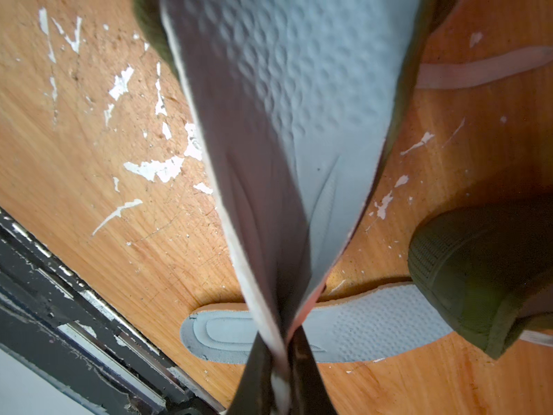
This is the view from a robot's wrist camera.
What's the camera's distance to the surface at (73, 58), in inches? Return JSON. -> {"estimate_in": 5.1}
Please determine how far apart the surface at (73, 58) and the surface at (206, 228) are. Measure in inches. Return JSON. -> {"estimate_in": 4.7}
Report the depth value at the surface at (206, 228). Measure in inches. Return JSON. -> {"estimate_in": 6.9}
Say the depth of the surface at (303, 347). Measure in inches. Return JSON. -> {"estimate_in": 3.1}
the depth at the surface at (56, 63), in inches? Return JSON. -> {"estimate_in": 5.2}
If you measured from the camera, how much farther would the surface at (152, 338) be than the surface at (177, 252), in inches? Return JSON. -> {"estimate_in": 1.6}
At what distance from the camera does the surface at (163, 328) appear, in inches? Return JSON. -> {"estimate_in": 8.7}
